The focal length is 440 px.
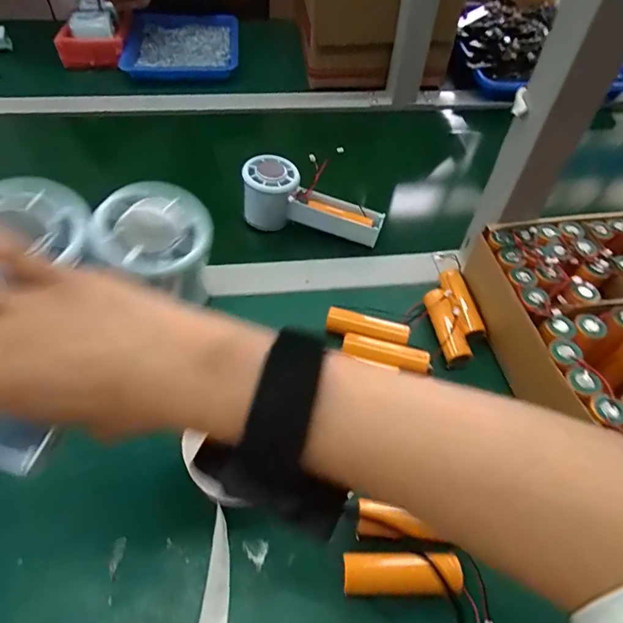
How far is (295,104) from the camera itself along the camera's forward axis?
24.66 inches

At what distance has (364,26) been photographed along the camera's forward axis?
60.5cm

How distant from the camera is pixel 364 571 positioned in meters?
0.272

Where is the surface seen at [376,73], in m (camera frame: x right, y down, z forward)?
(0.096, -0.354, 0.655)

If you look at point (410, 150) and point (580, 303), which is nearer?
point (580, 303)

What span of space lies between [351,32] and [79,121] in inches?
15.86

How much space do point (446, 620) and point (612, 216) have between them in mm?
355

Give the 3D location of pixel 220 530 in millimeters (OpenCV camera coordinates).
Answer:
(-59, 142, 285)

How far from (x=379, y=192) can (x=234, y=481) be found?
69.1cm

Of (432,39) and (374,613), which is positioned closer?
(374,613)

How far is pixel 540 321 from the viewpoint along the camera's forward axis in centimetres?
32.6

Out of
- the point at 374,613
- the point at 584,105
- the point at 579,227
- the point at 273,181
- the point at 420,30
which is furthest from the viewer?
the point at 420,30

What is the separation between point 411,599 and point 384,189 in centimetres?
66.3

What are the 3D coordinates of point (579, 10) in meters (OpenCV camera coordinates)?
(0.166, -0.187, 0.273)

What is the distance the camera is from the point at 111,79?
648mm

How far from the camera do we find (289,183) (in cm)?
44.1

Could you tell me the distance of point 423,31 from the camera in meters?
0.585

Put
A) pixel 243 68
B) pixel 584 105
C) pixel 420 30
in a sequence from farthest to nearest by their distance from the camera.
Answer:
pixel 243 68, pixel 420 30, pixel 584 105

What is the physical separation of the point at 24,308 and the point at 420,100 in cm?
64.2

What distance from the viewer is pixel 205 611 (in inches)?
10.23

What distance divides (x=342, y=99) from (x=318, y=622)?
0.631 m

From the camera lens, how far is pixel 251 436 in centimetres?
16.2
